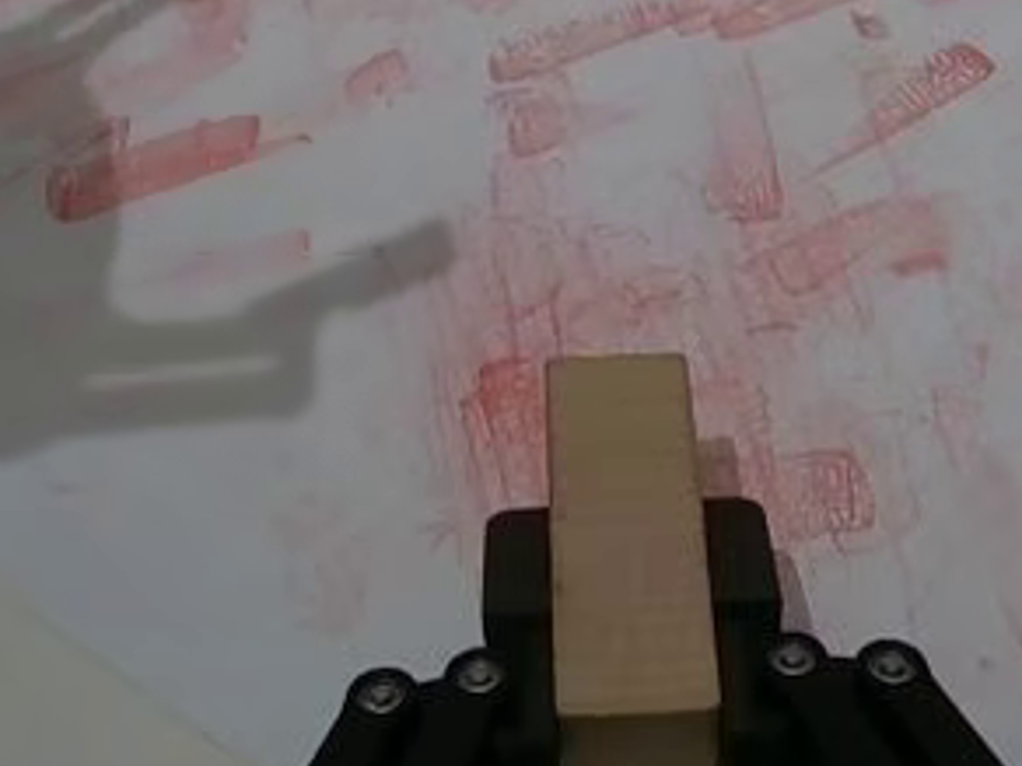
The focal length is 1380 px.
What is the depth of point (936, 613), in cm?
16.9
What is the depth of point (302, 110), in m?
0.241
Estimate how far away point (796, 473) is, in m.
0.183
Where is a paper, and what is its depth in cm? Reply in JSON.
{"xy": [397, 50], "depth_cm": 24.2}
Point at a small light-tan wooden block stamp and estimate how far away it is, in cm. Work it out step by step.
Pixel: (638, 662)
Edge pixels: (553, 580), (706, 570)
Apparent size = √((706 − 553)² + (580 − 570)²) = 153 px
True size ≈ 1.7 cm
Depth = focal length × true size ÷ apparent size = 1380 × 1.7 ÷ 153 = 15.3 cm
